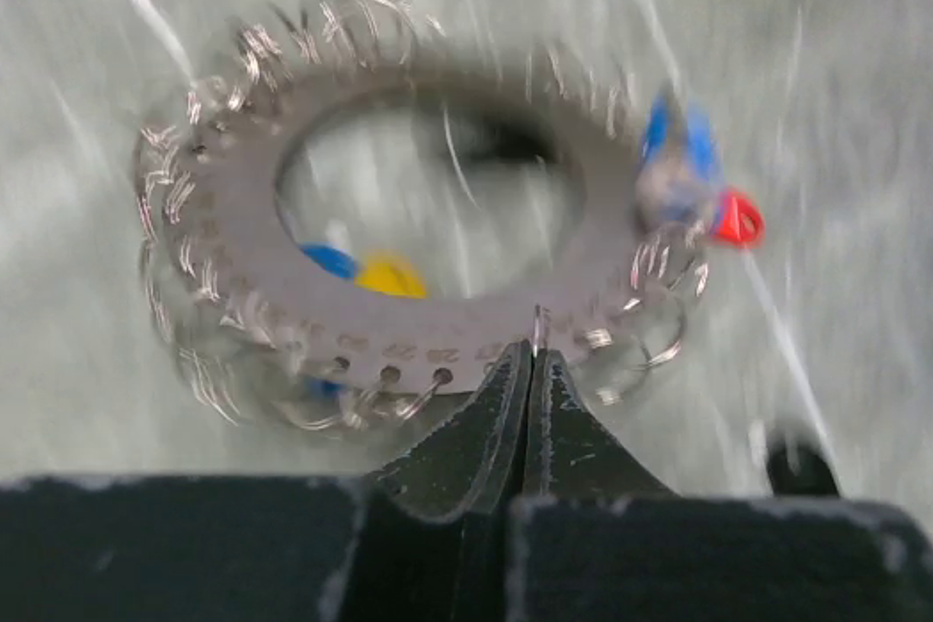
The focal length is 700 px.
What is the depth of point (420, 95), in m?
0.233
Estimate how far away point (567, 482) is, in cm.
8.0
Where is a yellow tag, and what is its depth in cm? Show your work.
Location: (386, 276)
Edge pixels: (362, 269), (421, 281)
Apparent size = sqrt((421 - 362)^2 + (281 - 269)^2) = 60 px
True size ≈ 1.7 cm
Distance = focal length * true size / apparent size = 700 * 1.7 / 60 = 19.8 cm
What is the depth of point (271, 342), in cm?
15.9
